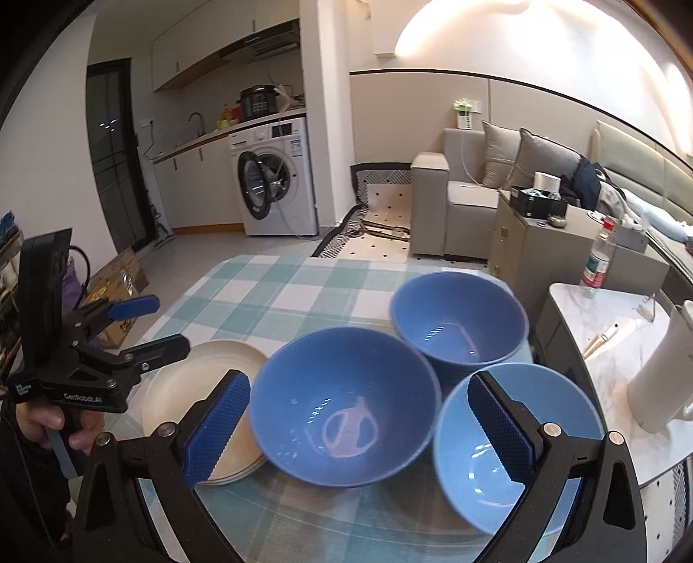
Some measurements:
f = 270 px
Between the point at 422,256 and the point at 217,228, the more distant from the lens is the point at 217,228.
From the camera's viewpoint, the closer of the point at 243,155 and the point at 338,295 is the point at 338,295.
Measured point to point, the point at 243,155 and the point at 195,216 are 1.08m apart.
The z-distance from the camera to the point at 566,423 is 0.18m.
